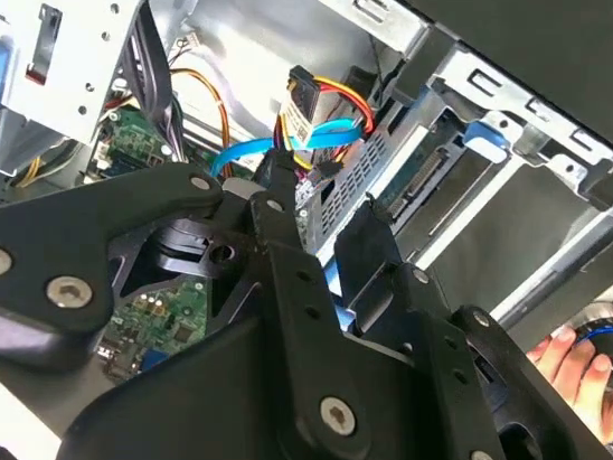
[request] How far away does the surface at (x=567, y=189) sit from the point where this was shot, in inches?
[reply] 8.8 inches
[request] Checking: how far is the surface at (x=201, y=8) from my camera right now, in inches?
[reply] 11.4 inches
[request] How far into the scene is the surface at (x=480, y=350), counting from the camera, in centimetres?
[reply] 10.9 centimetres
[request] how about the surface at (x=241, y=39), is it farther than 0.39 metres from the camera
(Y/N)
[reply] N
